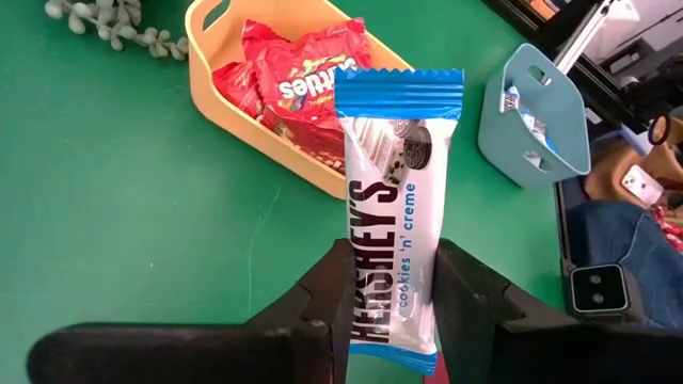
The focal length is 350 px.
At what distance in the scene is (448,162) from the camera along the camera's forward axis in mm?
330

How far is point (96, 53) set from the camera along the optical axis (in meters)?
0.201

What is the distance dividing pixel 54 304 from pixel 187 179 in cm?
8.4

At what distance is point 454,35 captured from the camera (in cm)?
43.3

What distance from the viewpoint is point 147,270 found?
173mm

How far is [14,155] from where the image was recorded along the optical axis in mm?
164

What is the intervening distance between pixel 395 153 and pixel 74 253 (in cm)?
16.2

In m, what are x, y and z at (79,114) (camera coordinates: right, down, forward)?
(-0.143, -0.044, 0.185)

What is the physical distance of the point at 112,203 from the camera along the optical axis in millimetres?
177

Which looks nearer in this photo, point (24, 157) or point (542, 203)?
point (24, 157)

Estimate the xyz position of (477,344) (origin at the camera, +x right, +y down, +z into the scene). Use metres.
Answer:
(0.025, 0.028, 0.064)

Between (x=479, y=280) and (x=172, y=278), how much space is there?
0.159m

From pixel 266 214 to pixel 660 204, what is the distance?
1.304m

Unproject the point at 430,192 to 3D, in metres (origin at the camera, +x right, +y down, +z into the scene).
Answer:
(0.023, -0.001, 0.093)

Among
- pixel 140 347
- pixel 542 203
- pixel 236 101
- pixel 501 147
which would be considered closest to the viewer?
pixel 140 347

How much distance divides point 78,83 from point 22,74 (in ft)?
0.075

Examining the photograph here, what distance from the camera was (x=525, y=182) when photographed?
357 mm

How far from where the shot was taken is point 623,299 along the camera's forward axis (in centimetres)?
29.2

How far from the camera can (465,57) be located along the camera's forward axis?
42.9 cm

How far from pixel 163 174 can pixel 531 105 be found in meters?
0.425

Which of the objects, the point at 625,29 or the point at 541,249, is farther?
the point at 625,29

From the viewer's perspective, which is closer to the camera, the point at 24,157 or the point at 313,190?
the point at 24,157

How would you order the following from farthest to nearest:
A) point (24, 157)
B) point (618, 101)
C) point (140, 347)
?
1. point (618, 101)
2. point (24, 157)
3. point (140, 347)
